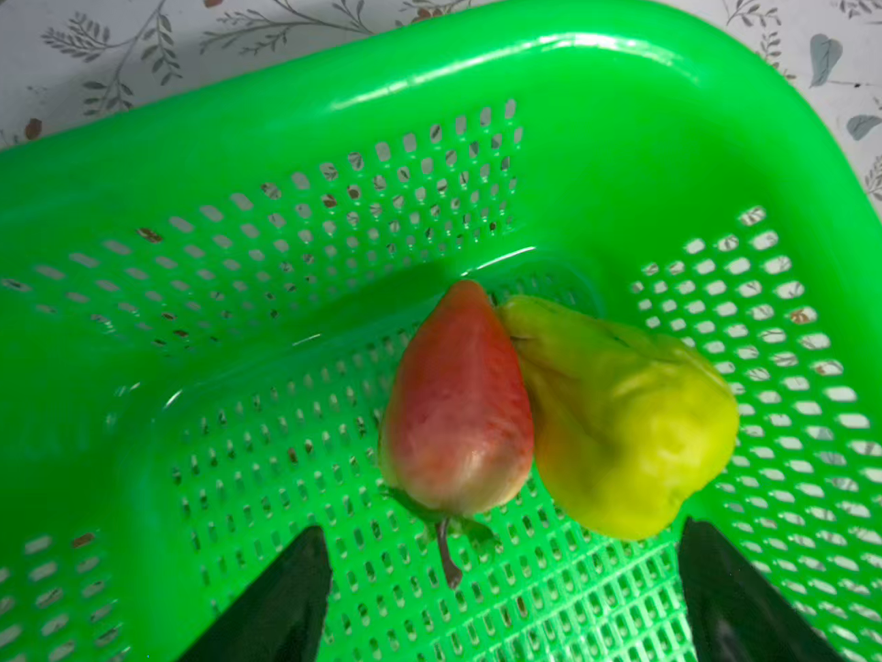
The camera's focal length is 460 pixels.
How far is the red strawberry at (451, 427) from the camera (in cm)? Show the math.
Physical size ~ 4.7 cm
Edge pixels: (393, 388), (526, 477)
Size in the image = sqrt((526 - 393)**2 + (477 - 388)**2) = 160 px
Depth = focal length * physical size / size in the image = 460 * 4.7 / 160 = 13.5 cm
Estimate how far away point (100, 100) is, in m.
0.19
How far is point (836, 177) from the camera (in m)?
0.12
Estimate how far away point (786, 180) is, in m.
0.12
